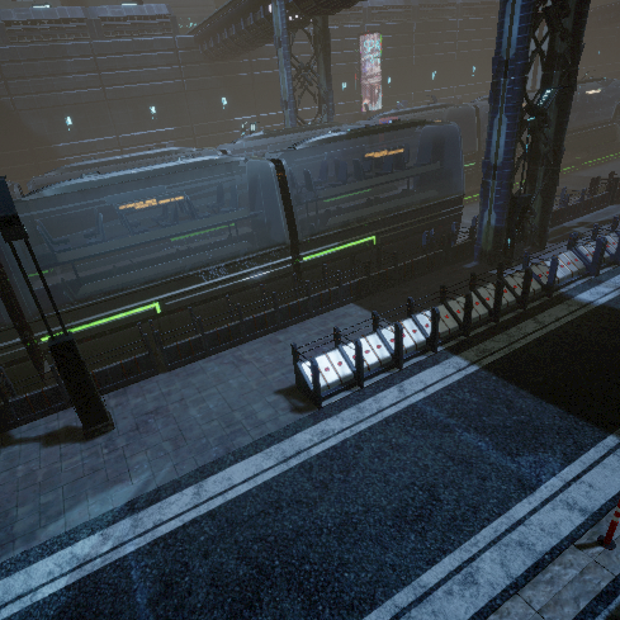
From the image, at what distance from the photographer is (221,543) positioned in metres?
6.40

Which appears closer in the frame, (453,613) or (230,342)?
(453,613)

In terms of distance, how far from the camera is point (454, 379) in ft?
32.1

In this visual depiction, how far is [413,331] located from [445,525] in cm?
530

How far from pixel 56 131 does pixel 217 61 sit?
13.6m

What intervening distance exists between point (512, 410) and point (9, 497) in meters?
10.4

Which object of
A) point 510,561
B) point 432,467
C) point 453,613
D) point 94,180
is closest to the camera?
point 453,613

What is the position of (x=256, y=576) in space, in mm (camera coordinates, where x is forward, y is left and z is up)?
(5897, 816, -4004)

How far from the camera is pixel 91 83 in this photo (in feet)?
93.6

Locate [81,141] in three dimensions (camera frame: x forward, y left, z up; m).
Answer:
(29.28, 16.98, 12.43)

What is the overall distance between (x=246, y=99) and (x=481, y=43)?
28667 millimetres

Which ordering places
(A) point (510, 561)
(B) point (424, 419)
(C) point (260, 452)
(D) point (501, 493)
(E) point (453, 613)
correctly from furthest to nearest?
(B) point (424, 419) → (C) point (260, 452) → (D) point (501, 493) → (A) point (510, 561) → (E) point (453, 613)

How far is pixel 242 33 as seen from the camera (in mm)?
25850

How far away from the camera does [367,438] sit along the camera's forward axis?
326 inches

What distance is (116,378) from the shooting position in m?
10.4

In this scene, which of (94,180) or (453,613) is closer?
(453,613)

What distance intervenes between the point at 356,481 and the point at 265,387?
11.8ft

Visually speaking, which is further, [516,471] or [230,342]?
[230,342]

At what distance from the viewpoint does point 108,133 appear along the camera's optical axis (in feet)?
99.1

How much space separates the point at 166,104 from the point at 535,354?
32.2m

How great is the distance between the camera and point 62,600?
18.7 feet

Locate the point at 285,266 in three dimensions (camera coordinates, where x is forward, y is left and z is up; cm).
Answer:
(1387, 88, 144)

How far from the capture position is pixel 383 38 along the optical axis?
40.0 metres
